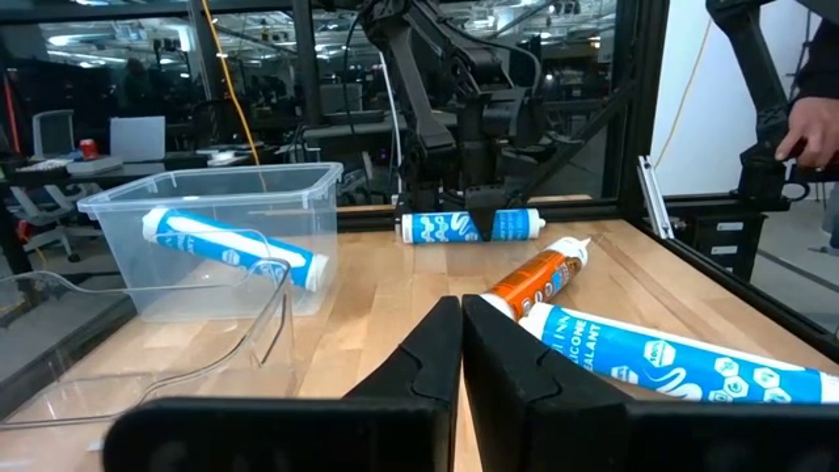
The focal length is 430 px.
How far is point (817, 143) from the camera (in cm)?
66.7
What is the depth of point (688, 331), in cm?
43.4
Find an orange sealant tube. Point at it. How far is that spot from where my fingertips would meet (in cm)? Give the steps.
Where the fingertips would meet: at (462, 315), depth ~ 11.0 cm
Orange sealant tube: at (534, 282), depth ~ 46.3 cm
Forward = object depth - fingertip depth = 46.3 - 11.0 = 35.3 cm
Right of the fingertips ~ 11.1 cm
Down from the fingertips ~ 2.6 cm
Straight-line distance = sqrt(forward**2 + right**2 + down**2) = sqrt(35.3**2 + 11.1**2 + 2.6**2) = 37.1 cm
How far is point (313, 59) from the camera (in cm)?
111.0
